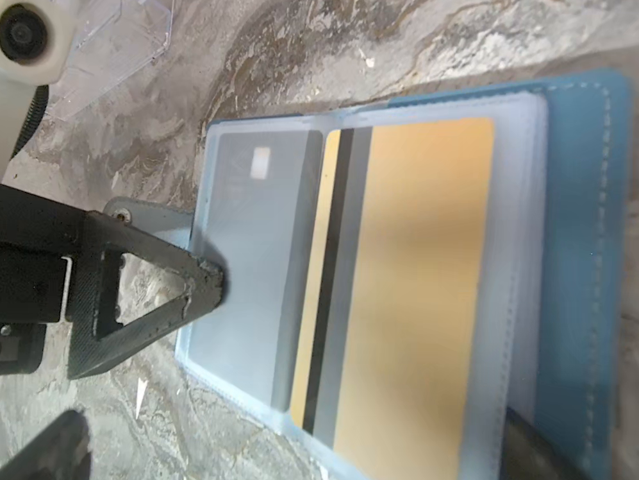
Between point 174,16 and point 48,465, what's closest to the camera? Point 48,465
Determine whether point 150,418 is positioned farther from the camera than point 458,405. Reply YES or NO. YES
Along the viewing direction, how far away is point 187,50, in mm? 230 millimeters
